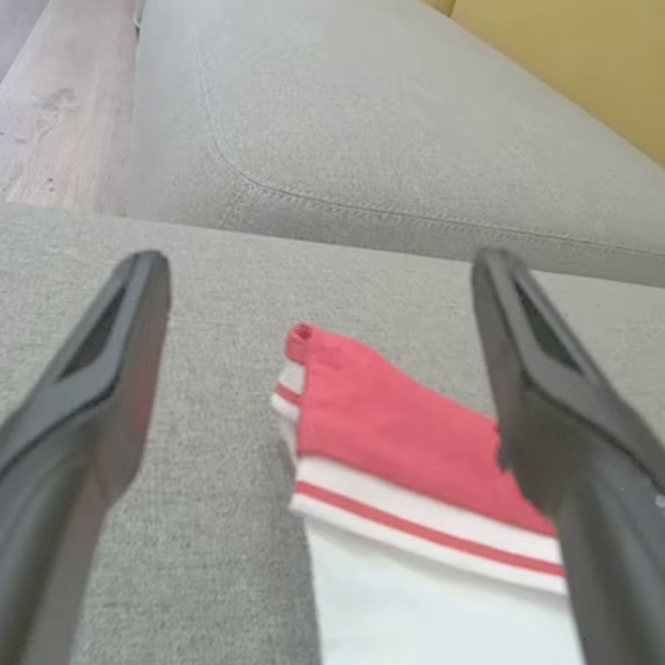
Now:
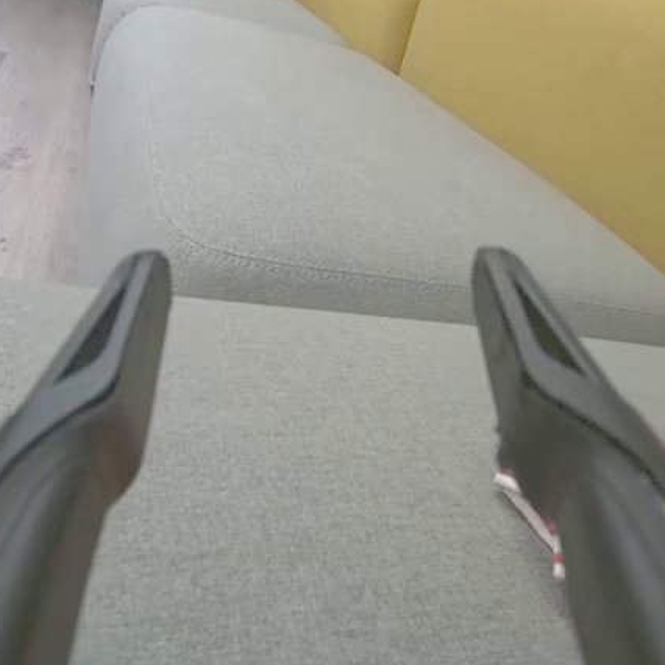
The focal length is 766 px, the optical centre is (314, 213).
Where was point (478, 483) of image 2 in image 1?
hidden
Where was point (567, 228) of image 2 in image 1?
[633, 175]
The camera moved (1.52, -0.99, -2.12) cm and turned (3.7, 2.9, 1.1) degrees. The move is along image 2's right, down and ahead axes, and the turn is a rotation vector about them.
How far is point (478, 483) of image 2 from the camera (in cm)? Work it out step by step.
In image 1: hidden, so can't triangulate
Depth ~ 30.6 cm
